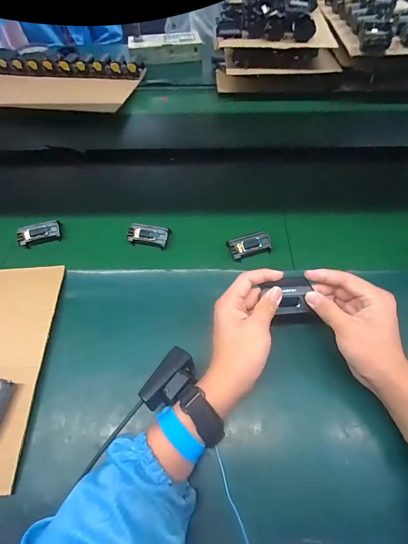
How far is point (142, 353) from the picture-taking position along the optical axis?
419 millimetres

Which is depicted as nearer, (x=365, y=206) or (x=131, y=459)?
(x=131, y=459)

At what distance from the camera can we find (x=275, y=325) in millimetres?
417

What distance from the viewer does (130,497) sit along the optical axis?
26.1 centimetres

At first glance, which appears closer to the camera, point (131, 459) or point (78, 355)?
point (131, 459)

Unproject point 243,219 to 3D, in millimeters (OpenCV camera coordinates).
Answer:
(83, -110, 597)

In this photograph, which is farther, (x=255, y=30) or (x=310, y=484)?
(x=255, y=30)

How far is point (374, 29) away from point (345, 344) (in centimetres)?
82.9

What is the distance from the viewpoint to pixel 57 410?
0.368 m

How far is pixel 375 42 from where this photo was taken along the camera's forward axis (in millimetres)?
681

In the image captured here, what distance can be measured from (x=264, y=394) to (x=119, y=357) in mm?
208

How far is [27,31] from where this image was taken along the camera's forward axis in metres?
1.098

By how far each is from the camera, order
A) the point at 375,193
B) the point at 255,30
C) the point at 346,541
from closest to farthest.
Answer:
the point at 346,541
the point at 255,30
the point at 375,193

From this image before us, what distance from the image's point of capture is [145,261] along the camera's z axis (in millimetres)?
565

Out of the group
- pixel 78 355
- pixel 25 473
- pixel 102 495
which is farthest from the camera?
pixel 78 355

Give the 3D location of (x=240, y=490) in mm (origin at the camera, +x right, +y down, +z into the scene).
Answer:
(41, 244, 319)

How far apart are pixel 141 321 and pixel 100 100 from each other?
720 millimetres

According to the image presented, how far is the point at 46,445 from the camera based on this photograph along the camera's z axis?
1.136 ft

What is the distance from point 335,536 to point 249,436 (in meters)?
0.122

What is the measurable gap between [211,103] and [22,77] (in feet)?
1.890

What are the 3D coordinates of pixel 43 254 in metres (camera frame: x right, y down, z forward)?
(-0.281, -0.031, 0.501)

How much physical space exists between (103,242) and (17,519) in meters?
0.389

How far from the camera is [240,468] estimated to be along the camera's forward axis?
0.330 meters
